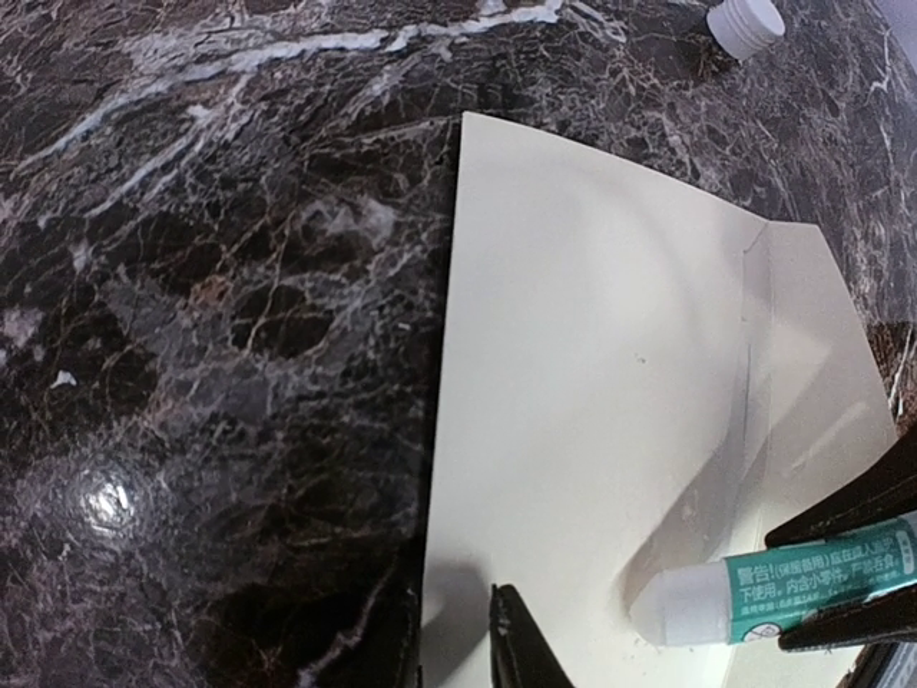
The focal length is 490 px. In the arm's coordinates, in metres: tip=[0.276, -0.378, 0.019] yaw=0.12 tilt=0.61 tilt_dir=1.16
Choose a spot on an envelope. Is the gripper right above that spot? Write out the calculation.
Envelope: at (661, 386)
Spot straight below the gripper: (458, 607)
Error right in the image ≈ 0.057 m
Error up in the image ≈ 0.045 m
Image right, in the arm's axes = (cos(yaw), sin(yaw)) = (cos(0.12), sin(0.12)) = (0.993, 0.120)
Image up, in the arm's axes = (-sin(yaw), cos(yaw)) = (-0.120, 0.993)
Move = error right × image right + error up × image up = 0.057 × (0.993, 0.120) + 0.045 × (-0.120, 0.993) = (0.051, 0.052) m
Goal = tip + move = (0.276, -0.378) + (0.051, 0.052) = (0.327, -0.326) m
Distance to move = √(0.051² + 0.052²) = 0.073 m
Lined up (within 0.02 m)? 0.073 ≥ 0.02, so no
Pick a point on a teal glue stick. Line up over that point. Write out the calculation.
Teal glue stick: at (742, 598)
Spot straight below the gripper: (458, 607)
Error right in the image ≈ 0.061 m
Error up in the image ≈ -0.005 m
Image right, in the arm's axes = (cos(yaw), sin(yaw)) = (cos(0.12), sin(0.12)) = (0.993, 0.120)
Image up, in the arm's axes = (-sin(yaw), cos(yaw)) = (-0.120, 0.993)
Move = error right × image right + error up × image up = 0.061 × (0.993, 0.120) + (-0.005) × (-0.120, 0.993) = (0.061, 0.002) m
Goal = tip + move = (0.276, -0.378) + (0.061, 0.002) = (0.337, -0.376) m
Distance to move = √(0.061² + 0.002²) = 0.061 m
Already lined up (within 0.02 m)? 0.061 ≥ 0.02, so no
